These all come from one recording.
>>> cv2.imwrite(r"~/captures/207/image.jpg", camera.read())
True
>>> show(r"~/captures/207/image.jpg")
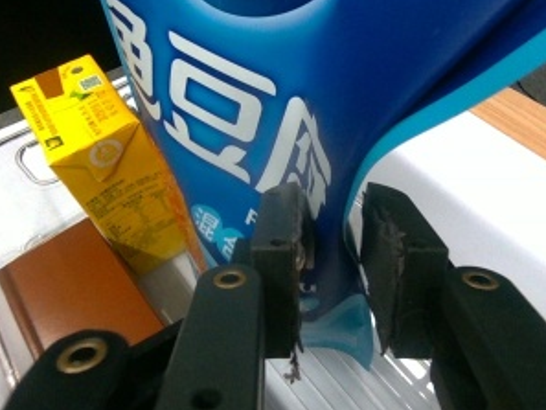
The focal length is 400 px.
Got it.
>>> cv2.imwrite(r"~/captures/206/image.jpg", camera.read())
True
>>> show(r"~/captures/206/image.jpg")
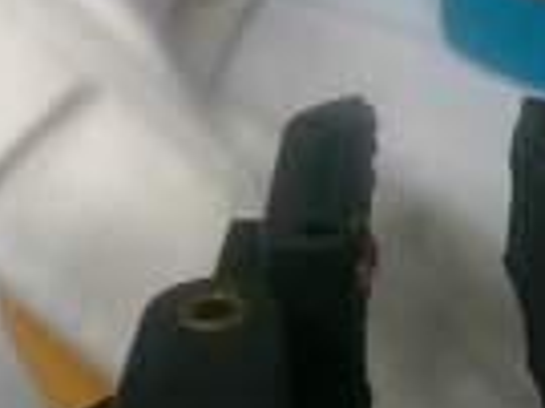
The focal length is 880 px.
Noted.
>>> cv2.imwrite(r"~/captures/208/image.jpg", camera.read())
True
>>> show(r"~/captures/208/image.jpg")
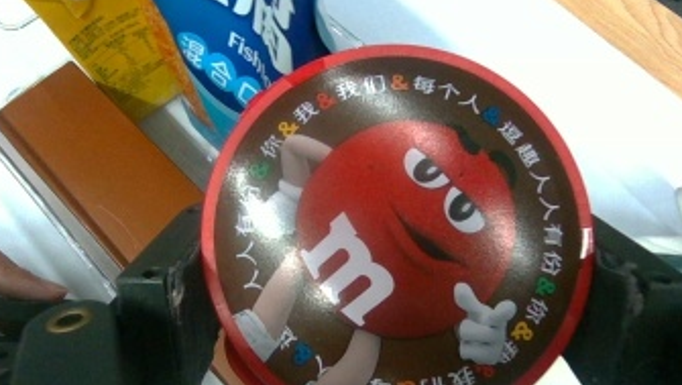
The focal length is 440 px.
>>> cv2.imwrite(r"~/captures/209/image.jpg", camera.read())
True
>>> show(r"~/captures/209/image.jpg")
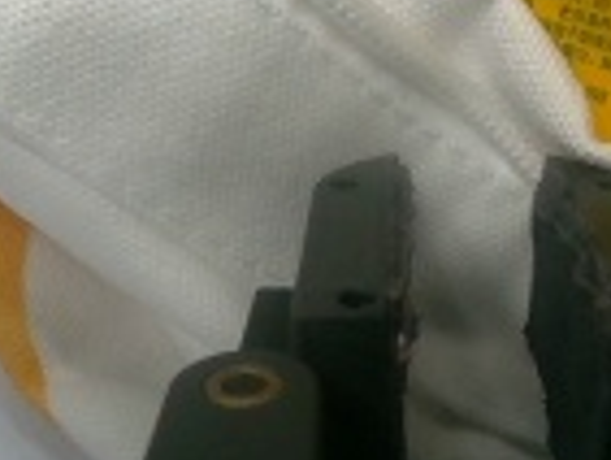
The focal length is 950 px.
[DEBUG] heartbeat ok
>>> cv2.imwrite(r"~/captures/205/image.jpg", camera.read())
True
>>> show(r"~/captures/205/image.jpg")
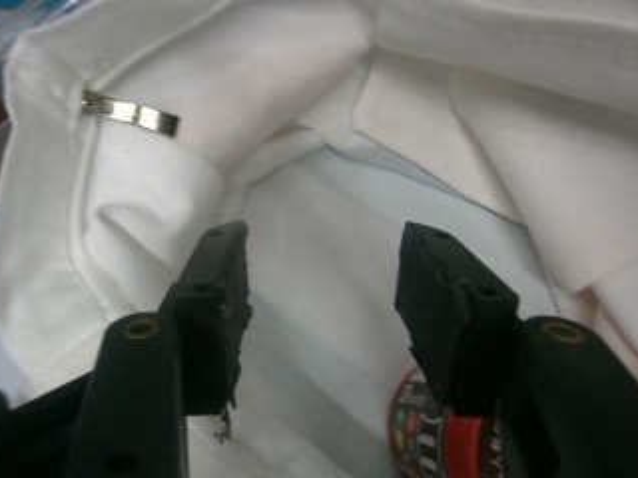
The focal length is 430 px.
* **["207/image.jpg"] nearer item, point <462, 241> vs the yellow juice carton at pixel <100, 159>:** the yellow juice carton at pixel <100, 159>
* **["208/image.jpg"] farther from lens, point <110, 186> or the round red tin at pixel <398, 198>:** point <110, 186>
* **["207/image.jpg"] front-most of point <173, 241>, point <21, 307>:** point <21, 307>
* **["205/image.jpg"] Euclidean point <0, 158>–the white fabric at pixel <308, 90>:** 5.4 inches
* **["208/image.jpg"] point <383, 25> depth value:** 12.3 inches
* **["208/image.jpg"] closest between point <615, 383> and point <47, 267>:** point <615, 383>
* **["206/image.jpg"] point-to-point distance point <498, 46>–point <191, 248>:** 4.1 inches
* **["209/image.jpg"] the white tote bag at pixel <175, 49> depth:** 3.6 inches
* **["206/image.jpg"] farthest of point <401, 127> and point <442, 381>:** point <401, 127>
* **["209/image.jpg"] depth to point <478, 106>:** 3.7 inches
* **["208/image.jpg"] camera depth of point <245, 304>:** 3.0 inches
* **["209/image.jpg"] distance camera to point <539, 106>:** 3.7 inches
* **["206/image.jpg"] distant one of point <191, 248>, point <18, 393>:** point <18, 393>
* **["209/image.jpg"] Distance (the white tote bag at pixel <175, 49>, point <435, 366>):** 1.6 inches
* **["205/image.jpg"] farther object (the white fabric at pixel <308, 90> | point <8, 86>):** the white fabric at pixel <308, 90>
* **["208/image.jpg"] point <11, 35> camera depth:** 11.6 inches
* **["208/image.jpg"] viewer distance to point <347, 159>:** 3.1 inches
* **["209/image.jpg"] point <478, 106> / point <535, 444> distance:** 1.4 inches
